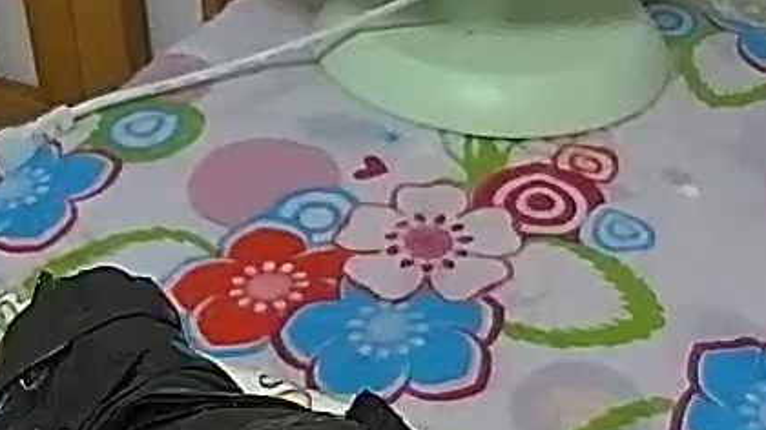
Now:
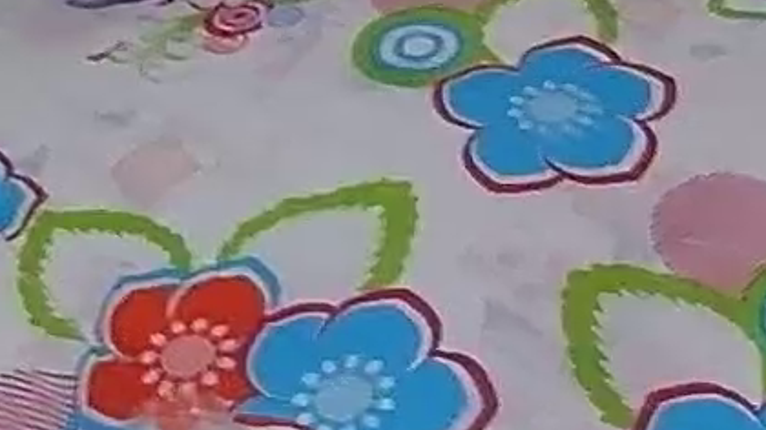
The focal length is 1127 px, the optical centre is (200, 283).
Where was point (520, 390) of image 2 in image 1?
out of view
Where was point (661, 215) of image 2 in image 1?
out of view
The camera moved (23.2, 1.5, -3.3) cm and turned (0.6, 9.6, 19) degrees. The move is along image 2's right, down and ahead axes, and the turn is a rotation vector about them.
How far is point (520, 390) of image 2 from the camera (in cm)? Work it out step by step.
Match in image 1: out of view, so can't triangulate
Estimated depth ≈ 28.6 cm
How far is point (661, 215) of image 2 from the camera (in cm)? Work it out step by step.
Match in image 1: out of view, so can't triangulate
Estimated depth ≈ 32.3 cm
